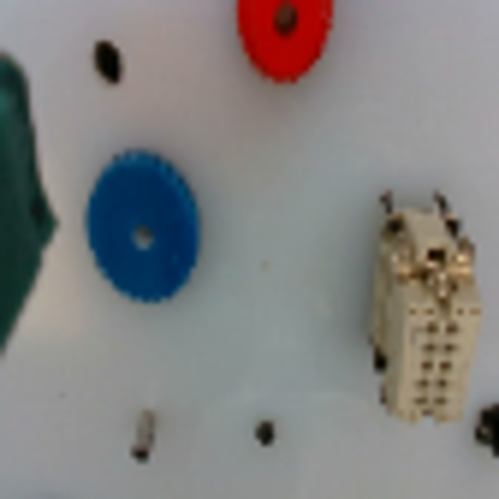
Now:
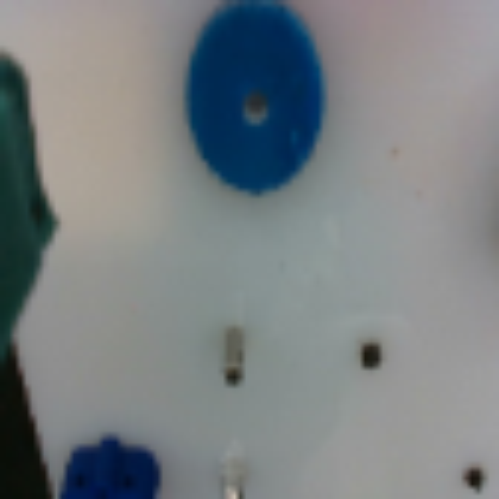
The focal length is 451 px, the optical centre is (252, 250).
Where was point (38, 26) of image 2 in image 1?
out of view
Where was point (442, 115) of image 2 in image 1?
out of view
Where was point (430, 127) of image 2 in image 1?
out of view
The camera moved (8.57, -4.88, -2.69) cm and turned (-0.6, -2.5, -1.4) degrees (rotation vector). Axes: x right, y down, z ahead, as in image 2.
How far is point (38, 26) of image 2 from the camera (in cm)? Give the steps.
In image 1: out of view, so can't triangulate
Depth by eye ≈ 30.7 cm
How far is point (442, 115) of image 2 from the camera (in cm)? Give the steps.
In image 1: out of view, so can't triangulate
Depth by eye ≈ 29.5 cm
